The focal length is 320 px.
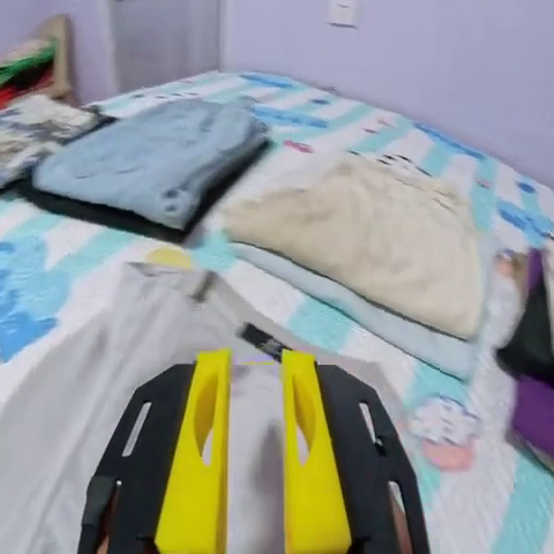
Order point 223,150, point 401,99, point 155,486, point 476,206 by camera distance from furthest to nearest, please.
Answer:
point 401,99 > point 476,206 > point 223,150 > point 155,486

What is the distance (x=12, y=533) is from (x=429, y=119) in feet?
4.576

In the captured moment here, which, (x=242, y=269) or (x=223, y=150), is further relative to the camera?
(x=223, y=150)

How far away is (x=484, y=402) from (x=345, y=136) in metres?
0.714

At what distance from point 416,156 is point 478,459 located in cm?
75.7

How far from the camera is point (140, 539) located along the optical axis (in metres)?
0.048

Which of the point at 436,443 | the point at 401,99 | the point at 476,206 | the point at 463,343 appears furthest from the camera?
the point at 401,99

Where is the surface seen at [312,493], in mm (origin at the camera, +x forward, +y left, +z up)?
(61, -8, -47)

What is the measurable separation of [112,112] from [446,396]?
98.8cm

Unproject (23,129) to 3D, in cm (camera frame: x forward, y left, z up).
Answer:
(54.4, 51.1, 34.4)

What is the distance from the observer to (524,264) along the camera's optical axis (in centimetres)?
46.5

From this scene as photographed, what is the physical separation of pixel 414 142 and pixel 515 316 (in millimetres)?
663

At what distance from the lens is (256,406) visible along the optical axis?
25.7cm

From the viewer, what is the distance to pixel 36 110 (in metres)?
0.604

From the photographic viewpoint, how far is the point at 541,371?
264 millimetres

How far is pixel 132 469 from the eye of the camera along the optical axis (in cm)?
6.4

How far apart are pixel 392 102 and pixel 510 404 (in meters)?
1.133

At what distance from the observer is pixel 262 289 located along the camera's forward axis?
0.372 meters

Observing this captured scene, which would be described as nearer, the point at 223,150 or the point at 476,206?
the point at 223,150

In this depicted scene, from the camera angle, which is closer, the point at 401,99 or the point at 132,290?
the point at 132,290

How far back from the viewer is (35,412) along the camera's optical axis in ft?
0.707

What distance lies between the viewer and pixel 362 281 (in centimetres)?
35.2

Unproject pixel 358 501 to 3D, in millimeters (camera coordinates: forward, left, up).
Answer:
(59, -19, -48)
